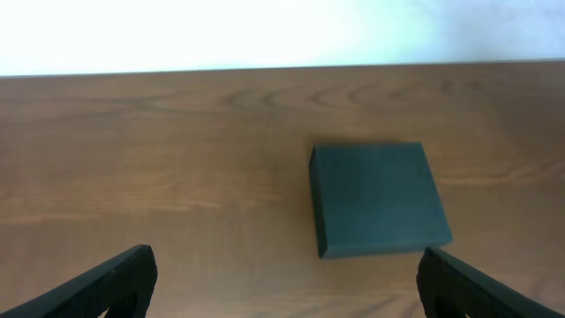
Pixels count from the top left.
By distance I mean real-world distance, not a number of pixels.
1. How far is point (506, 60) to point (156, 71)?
0.927 meters
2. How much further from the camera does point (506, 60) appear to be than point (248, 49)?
0.104 meters
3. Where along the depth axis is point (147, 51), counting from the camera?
0.655 meters
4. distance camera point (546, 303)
0.485 meters
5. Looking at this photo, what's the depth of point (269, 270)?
0.484 meters
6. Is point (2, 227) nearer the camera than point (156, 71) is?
yes
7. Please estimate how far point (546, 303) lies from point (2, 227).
0.941 meters
